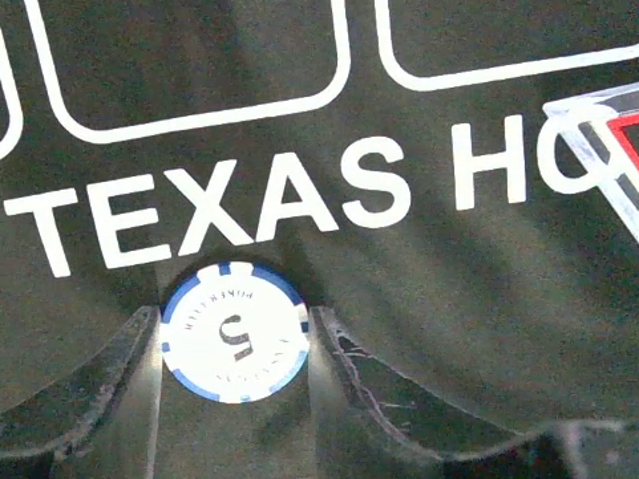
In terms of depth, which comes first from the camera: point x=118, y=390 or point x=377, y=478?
point x=377, y=478
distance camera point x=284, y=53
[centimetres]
13.4cm
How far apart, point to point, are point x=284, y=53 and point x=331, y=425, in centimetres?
8.4cm
